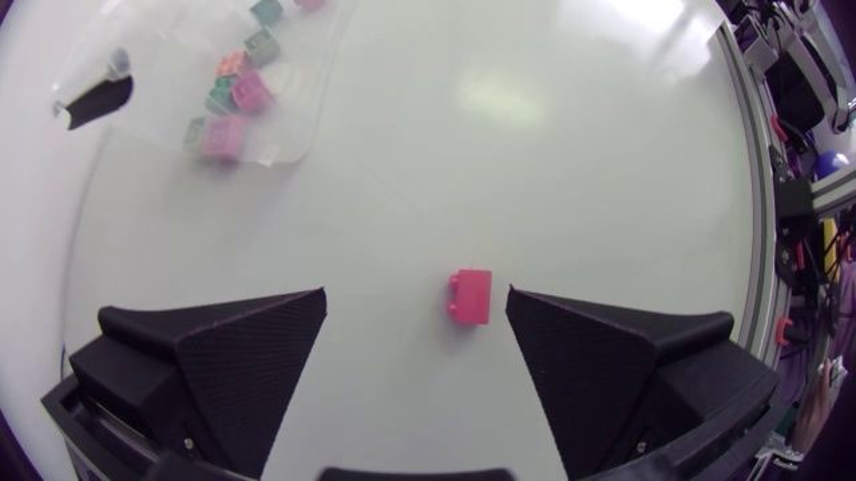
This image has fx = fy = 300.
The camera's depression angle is 81°.
